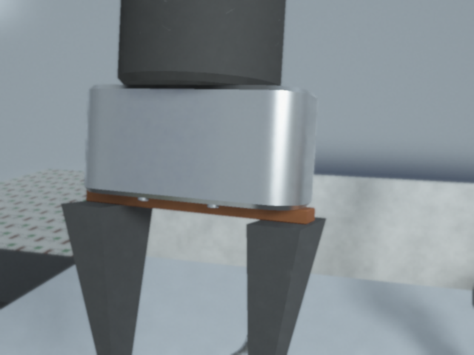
Operator: Tell me the distance from the camera to the spot at pixel [120, 224].
Robot: 0.247 metres
Operator: Identify whichever of the spot at pixel [125, 104] and the spot at pixel [380, 257] lies farther from the camera.
Robot: The spot at pixel [380, 257]
Operator: Now determine: the spot at pixel [167, 21] or the spot at pixel [463, 236], which is farther from the camera?
Robot: The spot at pixel [463, 236]
Operator: For the log: distance between the spot at pixel [86, 328] and the spot at pixel [383, 193]?
Robot: 0.752 metres
Operator: How far away from the viewer does the spot at pixel [383, 193] sit?
Robot: 1.263 metres
